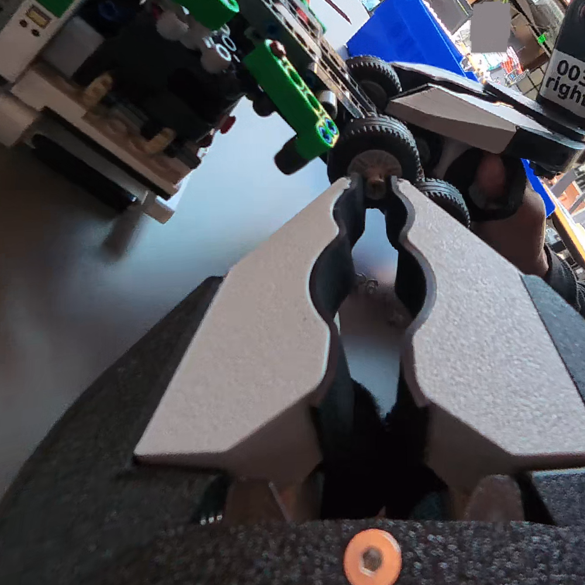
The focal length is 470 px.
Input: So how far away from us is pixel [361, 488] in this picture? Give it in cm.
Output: It's about 19.4 cm away.
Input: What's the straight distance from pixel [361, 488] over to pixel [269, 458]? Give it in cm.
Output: Estimated: 13.8 cm.
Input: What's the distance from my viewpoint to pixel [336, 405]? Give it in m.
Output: 0.076 m.
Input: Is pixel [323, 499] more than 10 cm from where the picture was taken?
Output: Yes.
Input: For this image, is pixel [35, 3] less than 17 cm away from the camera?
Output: Yes.
